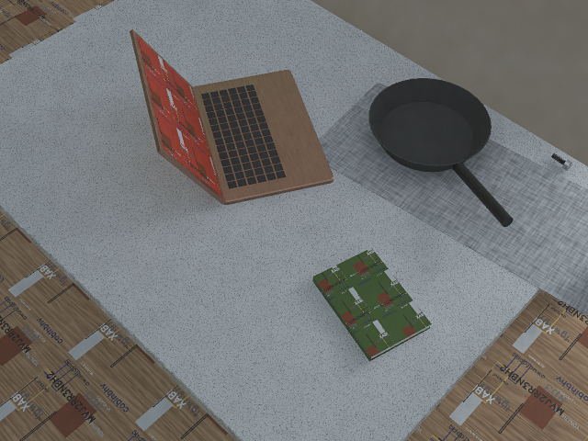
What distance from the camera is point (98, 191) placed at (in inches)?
57.42

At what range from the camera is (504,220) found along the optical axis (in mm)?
1335

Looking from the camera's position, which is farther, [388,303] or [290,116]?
[290,116]

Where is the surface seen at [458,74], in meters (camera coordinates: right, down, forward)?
(0.449, -0.397, 2.104)

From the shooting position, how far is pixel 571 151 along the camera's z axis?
1.976m

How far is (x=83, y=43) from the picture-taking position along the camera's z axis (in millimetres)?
1713

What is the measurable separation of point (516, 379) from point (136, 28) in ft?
4.294

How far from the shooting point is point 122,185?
146.9 centimetres

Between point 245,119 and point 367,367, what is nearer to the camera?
point 367,367

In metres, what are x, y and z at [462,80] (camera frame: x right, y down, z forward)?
(0.460, -0.382, 2.106)

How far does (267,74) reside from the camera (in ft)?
5.377

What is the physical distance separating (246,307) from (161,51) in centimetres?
68.2

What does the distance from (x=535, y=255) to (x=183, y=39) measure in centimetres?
89.2

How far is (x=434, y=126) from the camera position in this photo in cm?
156.1

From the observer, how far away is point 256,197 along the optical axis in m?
1.444

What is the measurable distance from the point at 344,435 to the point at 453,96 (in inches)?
29.59

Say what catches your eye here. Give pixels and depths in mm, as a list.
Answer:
- laptop (232,130): 1538 mm
- pan (435,130): 1554 mm

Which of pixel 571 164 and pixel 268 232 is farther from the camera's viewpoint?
pixel 571 164
